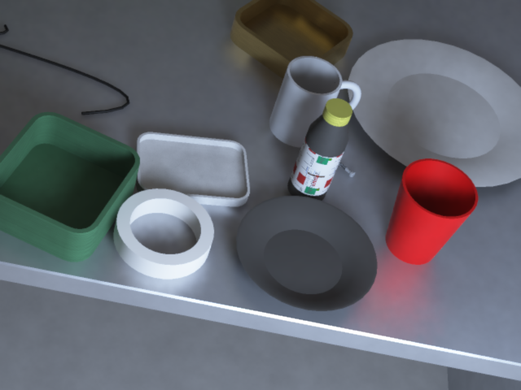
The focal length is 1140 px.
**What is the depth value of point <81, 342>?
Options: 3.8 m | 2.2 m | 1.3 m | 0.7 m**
2.2 m

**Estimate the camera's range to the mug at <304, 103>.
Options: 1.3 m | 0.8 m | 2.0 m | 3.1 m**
1.3 m

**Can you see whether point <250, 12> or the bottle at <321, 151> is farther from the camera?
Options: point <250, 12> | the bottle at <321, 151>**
point <250, 12>

